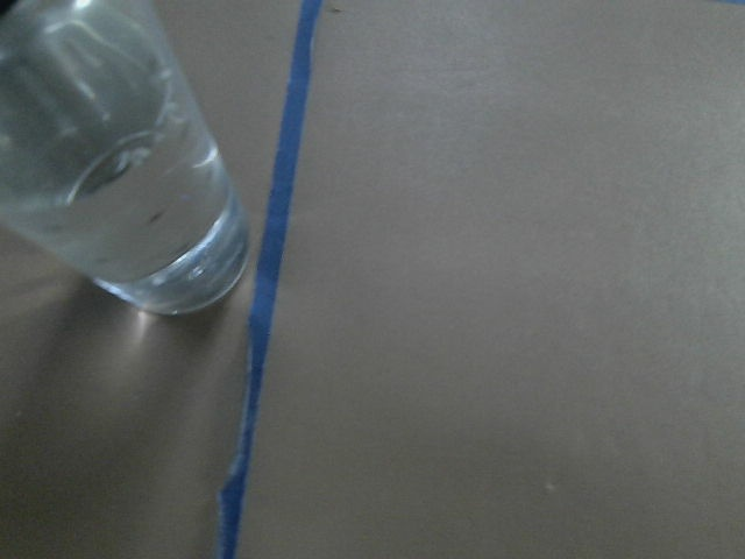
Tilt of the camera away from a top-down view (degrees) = 14
